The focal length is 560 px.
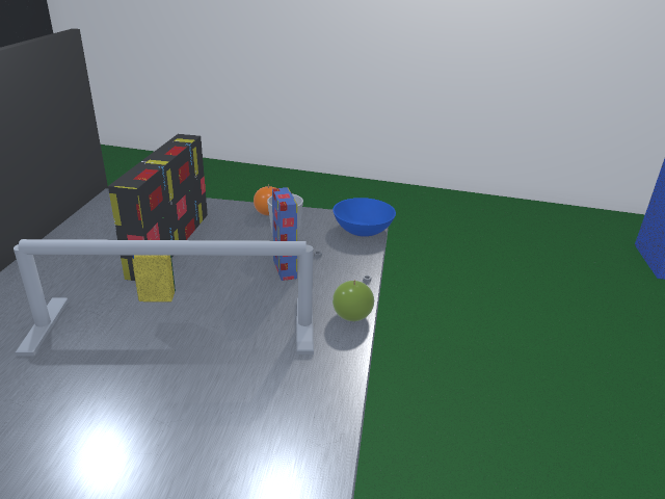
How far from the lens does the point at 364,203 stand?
4.707ft

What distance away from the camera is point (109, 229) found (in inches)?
53.28

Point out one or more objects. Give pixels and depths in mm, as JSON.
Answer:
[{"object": "bowl", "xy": [364, 215], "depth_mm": 1432}, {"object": "sponge", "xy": [154, 278], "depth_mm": 974}, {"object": "box", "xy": [160, 195], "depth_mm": 1154}]

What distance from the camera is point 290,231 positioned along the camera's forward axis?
1127 millimetres

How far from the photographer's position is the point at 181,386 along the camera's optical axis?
2.954 feet

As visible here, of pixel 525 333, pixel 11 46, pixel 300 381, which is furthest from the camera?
pixel 525 333

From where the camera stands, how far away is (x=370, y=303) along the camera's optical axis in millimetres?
1036

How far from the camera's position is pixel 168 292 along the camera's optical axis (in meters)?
0.990

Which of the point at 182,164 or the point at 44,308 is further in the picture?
the point at 182,164

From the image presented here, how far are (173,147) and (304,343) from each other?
0.571 meters

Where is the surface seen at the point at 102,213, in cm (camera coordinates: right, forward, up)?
(-58.7, 142.4, 9.1)

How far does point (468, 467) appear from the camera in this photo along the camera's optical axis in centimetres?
171.6

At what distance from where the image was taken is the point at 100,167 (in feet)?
4.989

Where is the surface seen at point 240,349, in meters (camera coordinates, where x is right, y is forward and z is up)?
(-0.162, 0.983, -0.176)

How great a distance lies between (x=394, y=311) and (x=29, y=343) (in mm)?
1655

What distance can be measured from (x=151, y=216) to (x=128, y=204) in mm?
62

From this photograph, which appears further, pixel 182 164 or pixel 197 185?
pixel 197 185

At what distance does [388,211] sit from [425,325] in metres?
1.045
